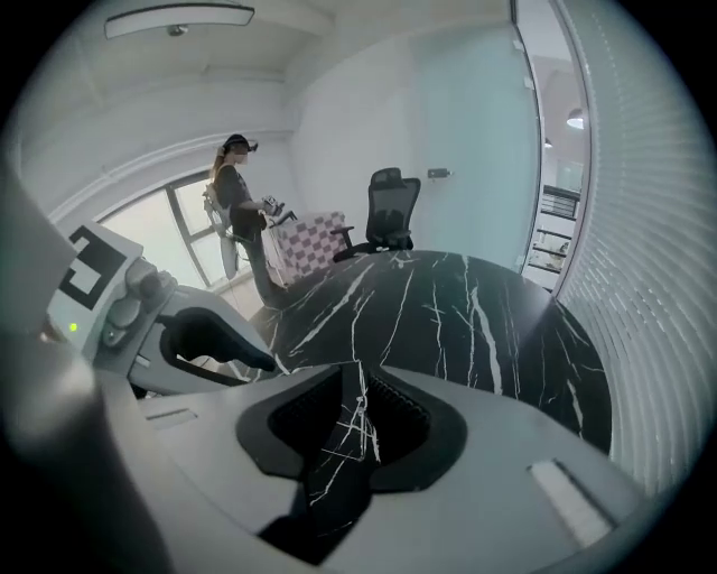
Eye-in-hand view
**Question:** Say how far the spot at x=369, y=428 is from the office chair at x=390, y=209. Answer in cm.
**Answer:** 151.6

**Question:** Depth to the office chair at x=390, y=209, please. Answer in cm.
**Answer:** 141.0

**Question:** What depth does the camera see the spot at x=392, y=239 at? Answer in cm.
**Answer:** 104.5

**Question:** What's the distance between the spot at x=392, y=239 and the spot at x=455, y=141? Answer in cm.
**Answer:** 106.1

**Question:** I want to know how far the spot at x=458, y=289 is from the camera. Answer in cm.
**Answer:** 38.3

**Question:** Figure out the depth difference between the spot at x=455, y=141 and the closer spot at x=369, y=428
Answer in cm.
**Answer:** 85.5

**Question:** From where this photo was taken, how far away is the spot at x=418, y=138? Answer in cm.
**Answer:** 119.9

